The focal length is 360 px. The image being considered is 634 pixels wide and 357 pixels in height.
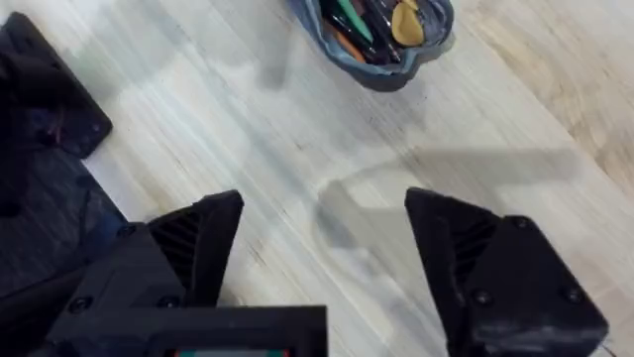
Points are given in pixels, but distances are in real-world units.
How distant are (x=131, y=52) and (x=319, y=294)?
0.368 m

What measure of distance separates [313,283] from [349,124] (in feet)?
0.606

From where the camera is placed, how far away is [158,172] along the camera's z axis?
0.448 meters

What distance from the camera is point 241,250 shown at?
0.433m

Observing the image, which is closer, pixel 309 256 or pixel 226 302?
pixel 309 256

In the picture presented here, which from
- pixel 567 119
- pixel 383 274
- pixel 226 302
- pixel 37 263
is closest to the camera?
pixel 567 119

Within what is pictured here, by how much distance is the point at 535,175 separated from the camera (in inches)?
13.87

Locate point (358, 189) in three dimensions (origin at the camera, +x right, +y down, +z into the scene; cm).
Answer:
(4.0, 1.8, 39.4)

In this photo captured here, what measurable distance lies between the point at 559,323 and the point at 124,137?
482 millimetres

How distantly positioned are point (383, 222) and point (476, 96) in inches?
6.25

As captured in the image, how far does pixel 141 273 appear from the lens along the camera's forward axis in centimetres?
12.0

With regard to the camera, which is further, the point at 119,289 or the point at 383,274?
the point at 383,274

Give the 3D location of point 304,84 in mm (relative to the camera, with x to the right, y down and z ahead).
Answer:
(-18, -97, 397)

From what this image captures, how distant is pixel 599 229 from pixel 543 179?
0.226 feet

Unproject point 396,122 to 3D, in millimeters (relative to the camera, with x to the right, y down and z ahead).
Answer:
(79, -53, 378)

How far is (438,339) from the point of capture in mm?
389

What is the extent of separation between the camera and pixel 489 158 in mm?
360

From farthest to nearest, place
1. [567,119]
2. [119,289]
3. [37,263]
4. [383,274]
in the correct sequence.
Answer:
[37,263] > [383,274] > [567,119] > [119,289]

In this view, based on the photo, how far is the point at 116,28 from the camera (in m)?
0.443

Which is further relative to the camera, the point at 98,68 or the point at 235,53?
the point at 98,68

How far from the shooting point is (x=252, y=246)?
0.430m

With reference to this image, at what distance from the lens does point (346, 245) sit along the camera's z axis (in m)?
0.403

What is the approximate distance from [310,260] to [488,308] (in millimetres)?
325
